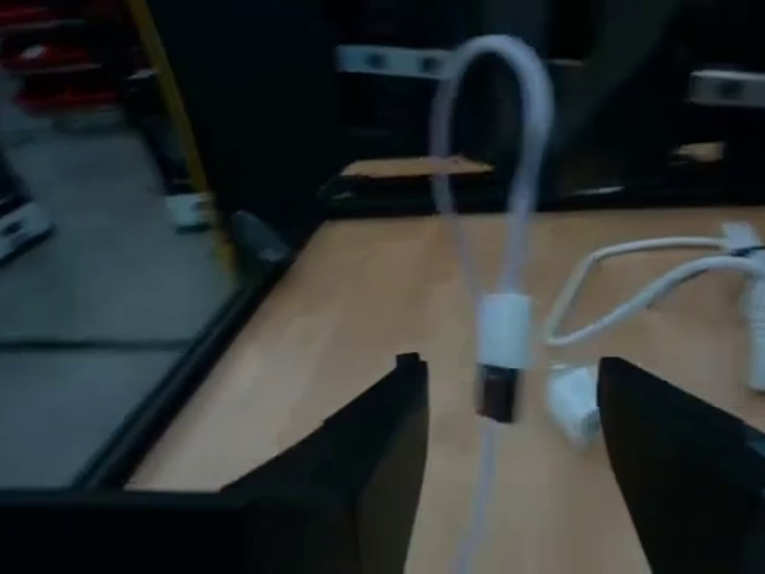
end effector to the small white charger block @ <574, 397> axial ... 17 centimetres
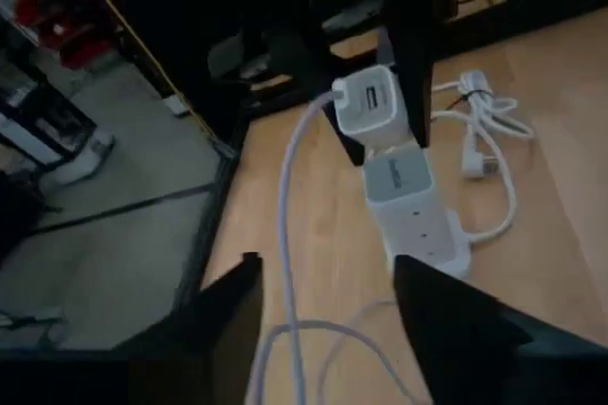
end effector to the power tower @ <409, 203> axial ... 20 centimetres
